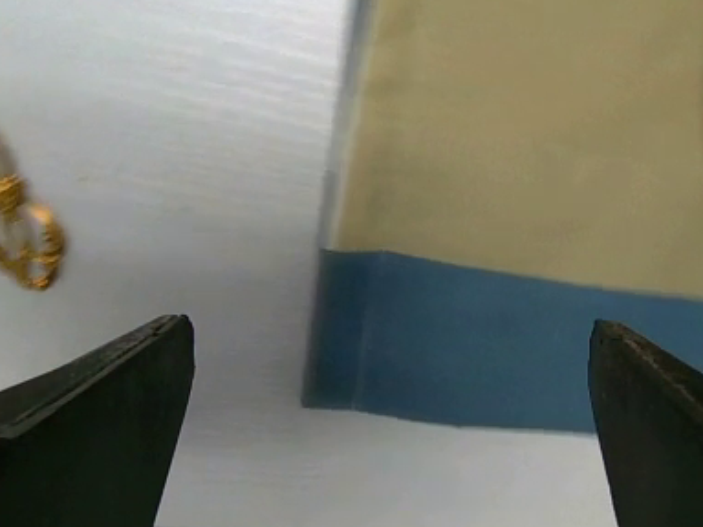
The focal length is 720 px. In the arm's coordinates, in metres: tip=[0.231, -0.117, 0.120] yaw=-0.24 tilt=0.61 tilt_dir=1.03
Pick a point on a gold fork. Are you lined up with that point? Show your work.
Gold fork: pixel (21, 233)
Where the gripper would land if lowered vertically: (337, 209)
Gap right in the picture ≈ -0.105 m
Gap up in the picture ≈ -0.005 m
Picture right, in the arm's axes = (cos(yaw), sin(yaw)) = (cos(-0.24), sin(-0.24)) = (0.971, -0.238)
Picture up, in the arm's axes = (-sin(yaw), cos(yaw)) = (0.238, 0.971)
Move = gap right * picture right + gap up * picture up = -0.105 * (0.971, -0.238) + (-0.005) * (0.238, 0.971) = (-0.103, 0.020) m
New position = tip + move = (0.231, -0.117) + (-0.103, 0.020) = (0.128, -0.097) m
Distance to move = sqrt((-0.103)^2 + 0.020^2) = 0.105 m
Lined up (within 0.02 m)? 0.105 >= 0.02, so no
